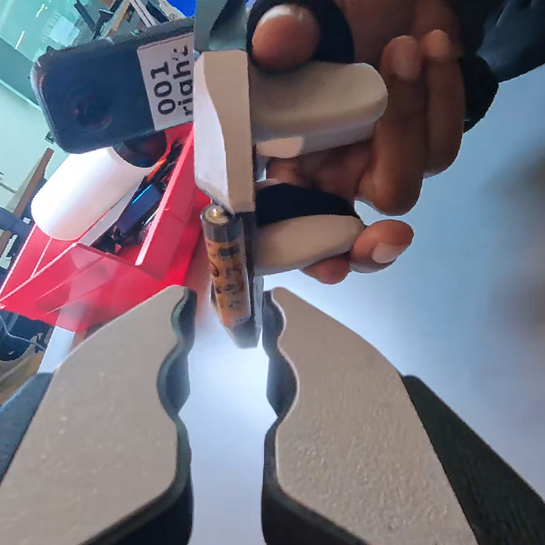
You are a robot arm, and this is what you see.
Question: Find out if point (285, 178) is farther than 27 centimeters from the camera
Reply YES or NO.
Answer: NO

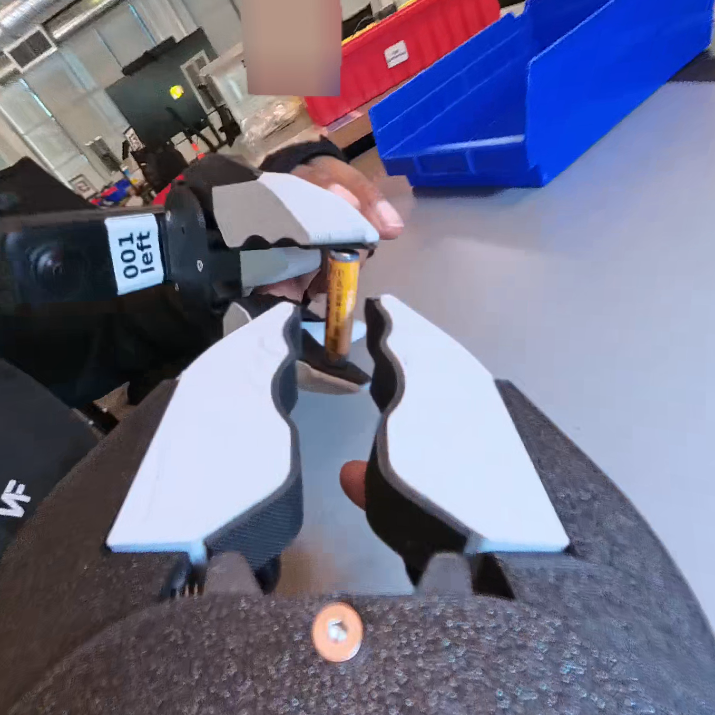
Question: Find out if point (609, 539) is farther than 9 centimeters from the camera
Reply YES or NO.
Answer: NO

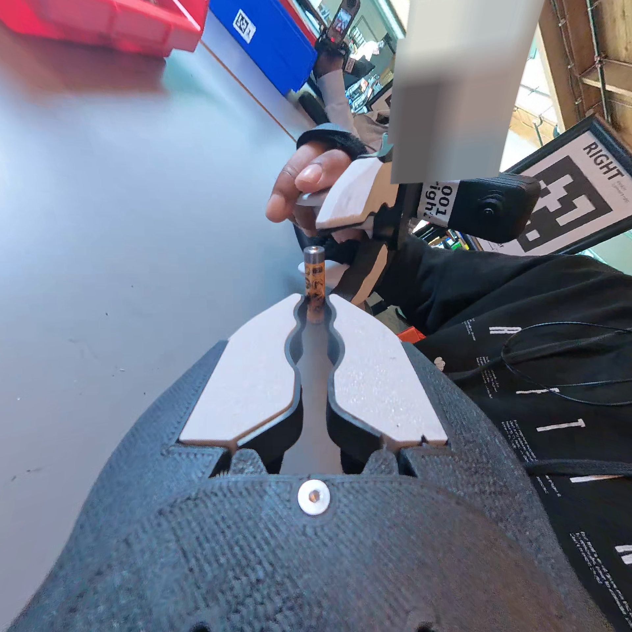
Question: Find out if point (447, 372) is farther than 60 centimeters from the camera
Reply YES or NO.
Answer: NO

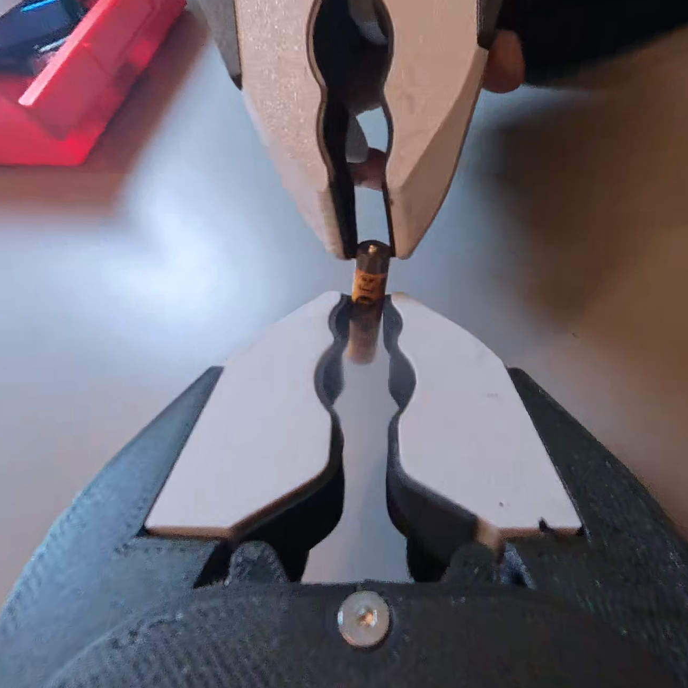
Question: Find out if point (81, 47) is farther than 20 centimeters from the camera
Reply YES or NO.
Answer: YES

